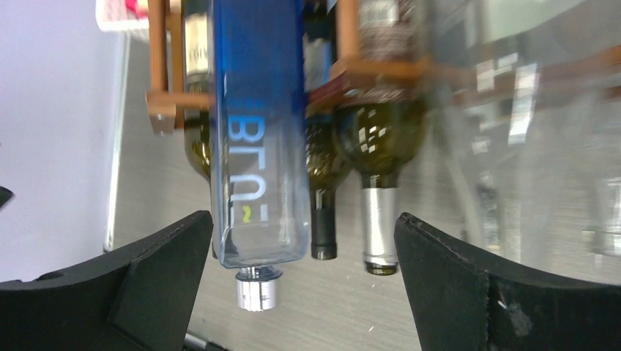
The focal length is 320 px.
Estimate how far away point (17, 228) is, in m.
0.55
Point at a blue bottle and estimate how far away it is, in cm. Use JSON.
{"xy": [259, 177], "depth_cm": 20.7}
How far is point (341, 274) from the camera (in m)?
0.43
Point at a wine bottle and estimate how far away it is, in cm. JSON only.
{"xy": [380, 117], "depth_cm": 22.7}
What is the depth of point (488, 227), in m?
0.35
